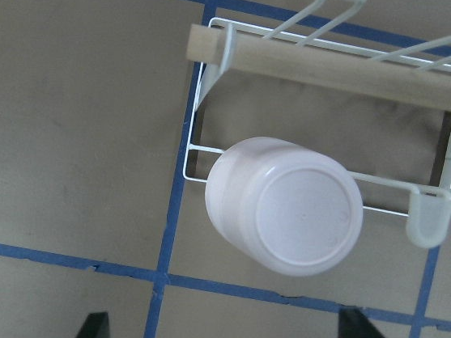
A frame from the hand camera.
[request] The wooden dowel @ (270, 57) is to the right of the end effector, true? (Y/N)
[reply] Y.
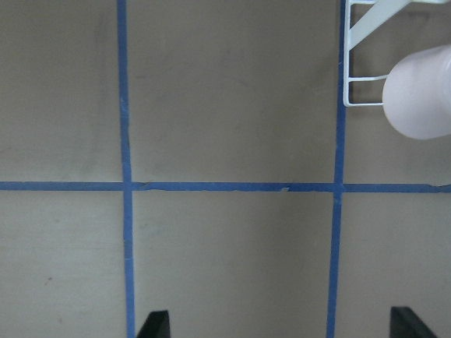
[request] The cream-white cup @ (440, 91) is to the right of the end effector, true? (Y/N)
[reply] Y.
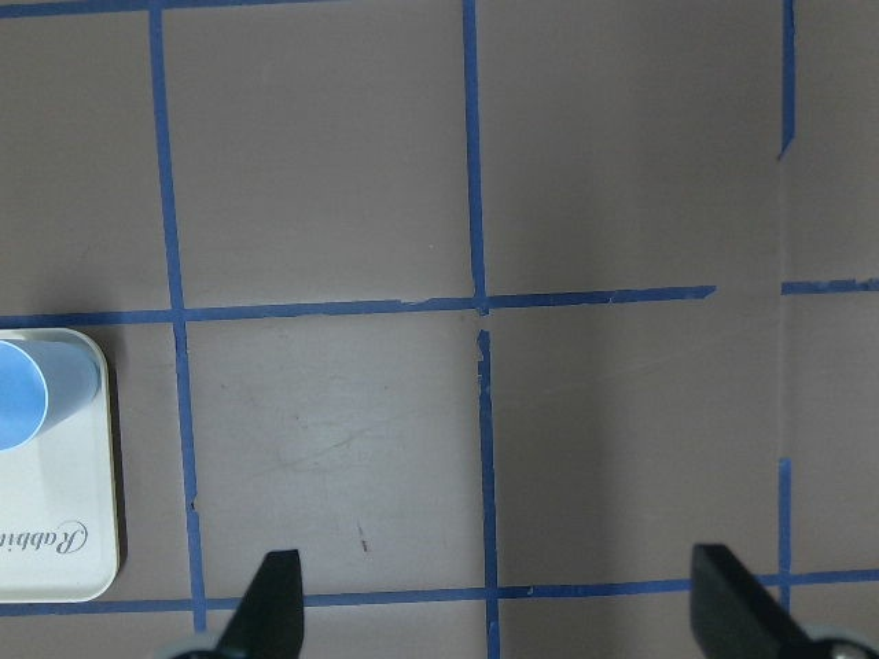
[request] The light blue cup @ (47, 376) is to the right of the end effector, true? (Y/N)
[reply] N.
